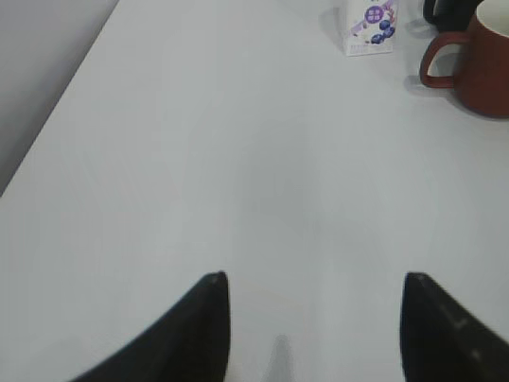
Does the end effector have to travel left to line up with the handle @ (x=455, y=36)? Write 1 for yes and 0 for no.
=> 0
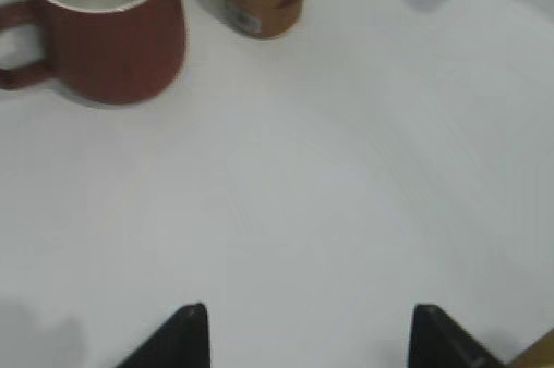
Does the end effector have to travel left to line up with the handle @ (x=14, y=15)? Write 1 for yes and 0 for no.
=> 1
